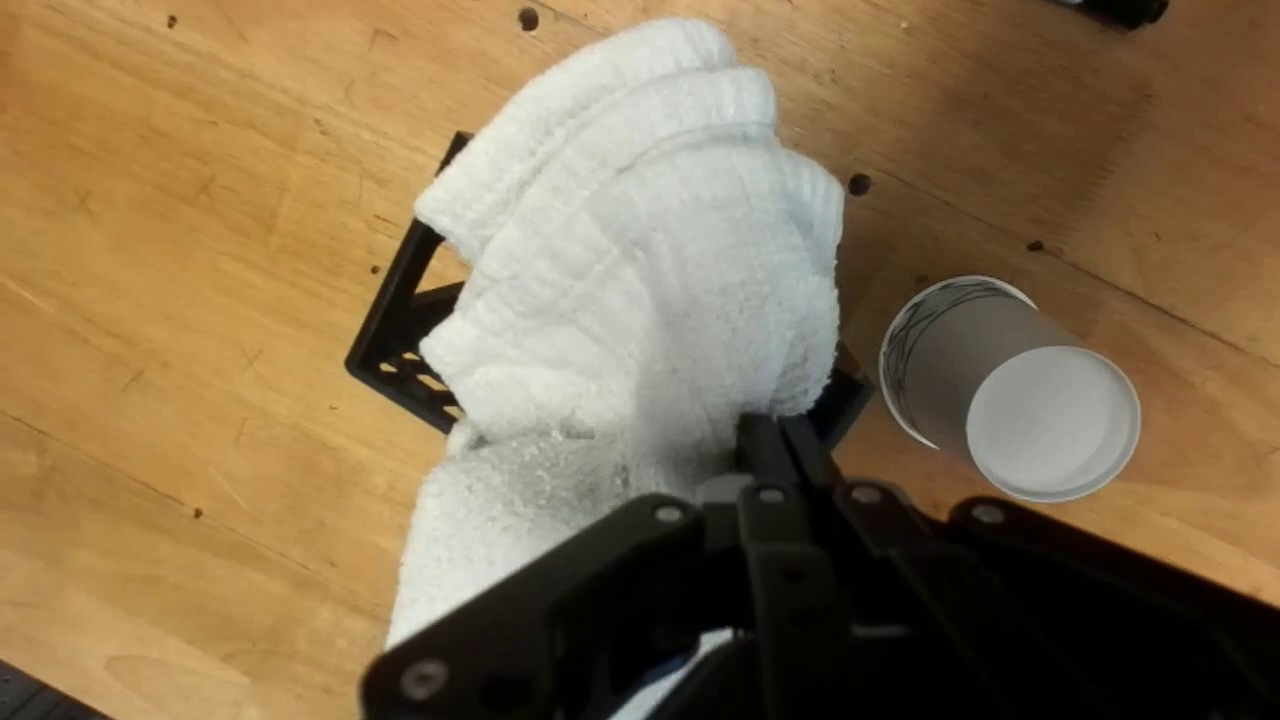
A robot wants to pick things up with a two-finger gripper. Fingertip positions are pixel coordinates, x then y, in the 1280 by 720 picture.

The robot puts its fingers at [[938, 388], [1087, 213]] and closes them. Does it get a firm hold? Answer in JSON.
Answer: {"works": false, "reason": "finger_hits_object"}

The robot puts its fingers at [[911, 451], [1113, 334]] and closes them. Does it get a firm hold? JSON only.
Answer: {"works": true}

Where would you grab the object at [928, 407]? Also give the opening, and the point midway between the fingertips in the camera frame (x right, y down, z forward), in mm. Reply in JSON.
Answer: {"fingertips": [[929, 469], [1078, 307]], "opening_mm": 74, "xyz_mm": [126, 9, 258]}

